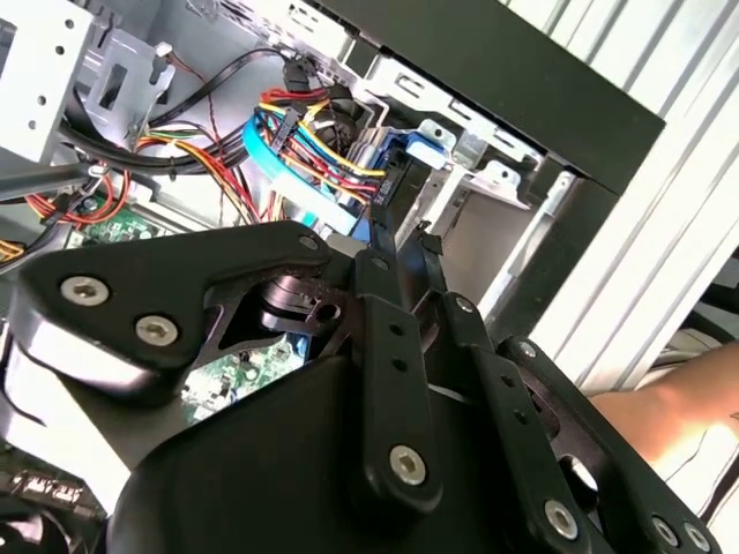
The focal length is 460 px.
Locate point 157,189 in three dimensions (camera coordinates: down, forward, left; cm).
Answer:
(-6.3, 33.9, 15.7)

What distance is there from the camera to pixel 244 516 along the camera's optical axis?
0.06 metres

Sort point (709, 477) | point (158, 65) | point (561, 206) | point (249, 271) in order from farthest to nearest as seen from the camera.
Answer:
1. point (709, 477)
2. point (158, 65)
3. point (561, 206)
4. point (249, 271)

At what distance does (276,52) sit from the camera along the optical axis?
312 mm

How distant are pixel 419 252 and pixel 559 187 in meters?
0.09

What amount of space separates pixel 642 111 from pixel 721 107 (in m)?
0.27

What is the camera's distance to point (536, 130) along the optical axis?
187 millimetres

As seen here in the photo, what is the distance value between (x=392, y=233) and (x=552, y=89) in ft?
0.32

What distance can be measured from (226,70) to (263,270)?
0.891ft

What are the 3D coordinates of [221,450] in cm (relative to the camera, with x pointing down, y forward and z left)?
(2.4, 6.1, 2.0)

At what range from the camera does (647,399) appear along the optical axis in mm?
436

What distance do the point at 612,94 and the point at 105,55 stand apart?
0.27 meters

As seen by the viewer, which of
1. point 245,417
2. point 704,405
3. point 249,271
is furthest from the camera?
point 704,405

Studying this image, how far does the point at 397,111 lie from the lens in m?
0.22

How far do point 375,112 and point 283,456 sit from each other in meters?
0.25

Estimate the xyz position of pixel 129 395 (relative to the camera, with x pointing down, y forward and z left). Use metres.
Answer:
(0.017, 0.065, 0.034)

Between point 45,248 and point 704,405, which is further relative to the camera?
point 704,405

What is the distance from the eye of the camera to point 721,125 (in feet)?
1.25

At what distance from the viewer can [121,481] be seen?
6.1cm

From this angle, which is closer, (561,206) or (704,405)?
(561,206)

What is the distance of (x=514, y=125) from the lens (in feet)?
0.61

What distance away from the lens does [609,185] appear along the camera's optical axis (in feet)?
0.65
